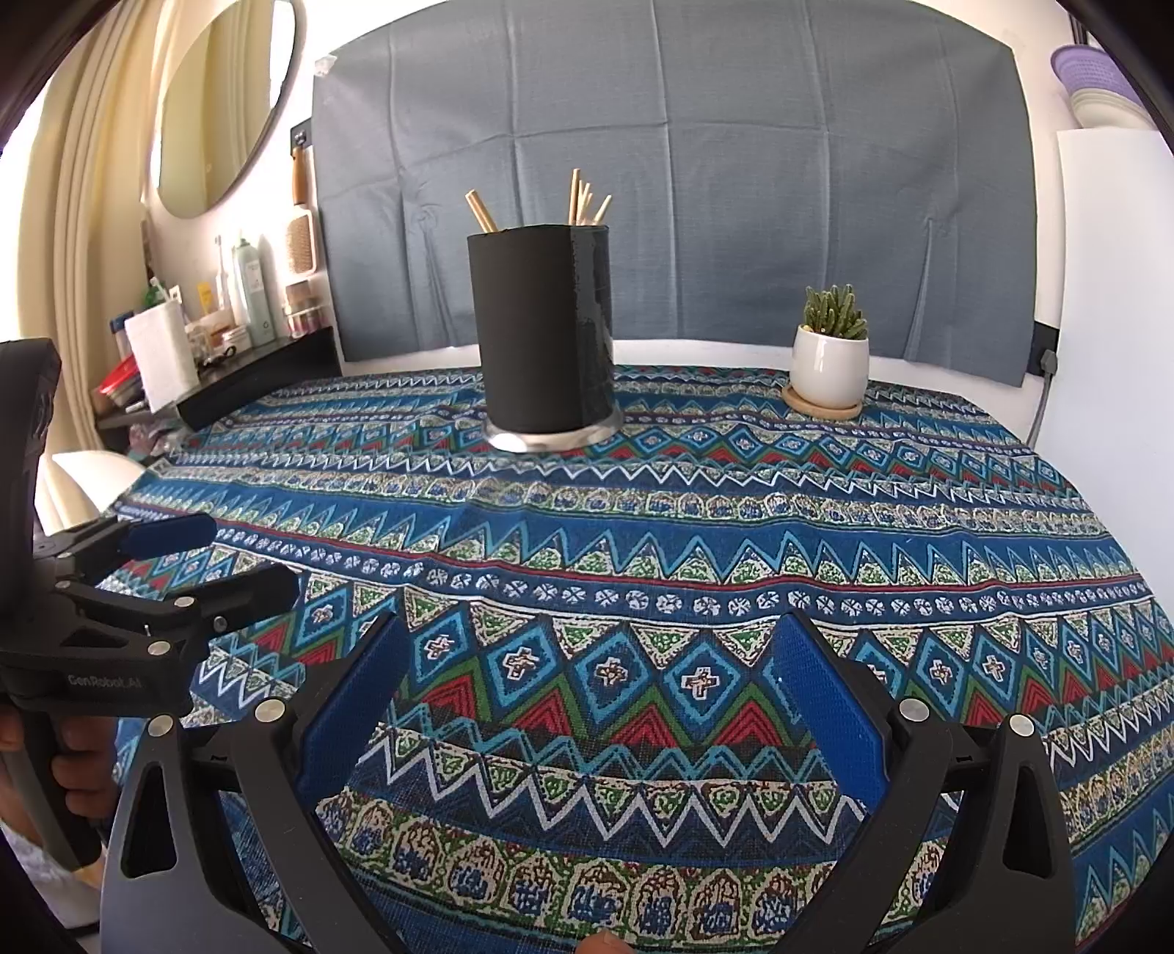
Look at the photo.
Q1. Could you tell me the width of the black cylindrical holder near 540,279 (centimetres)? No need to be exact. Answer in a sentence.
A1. Side to side, the width of the black cylindrical holder near 540,279 is about 10 cm.

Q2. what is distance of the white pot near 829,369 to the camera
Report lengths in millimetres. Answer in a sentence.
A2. The white pot near 829,369 has a depth from the camera of 348 mm.

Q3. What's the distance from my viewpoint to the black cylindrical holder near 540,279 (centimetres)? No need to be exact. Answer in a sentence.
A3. The black cylindrical holder near 540,279 is at a depth of 28 cm.

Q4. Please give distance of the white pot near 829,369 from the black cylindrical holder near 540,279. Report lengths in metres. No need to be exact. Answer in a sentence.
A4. The actual distance between the white pot near 829,369 and the black cylindrical holder near 540,279 is close to 0.26 m.

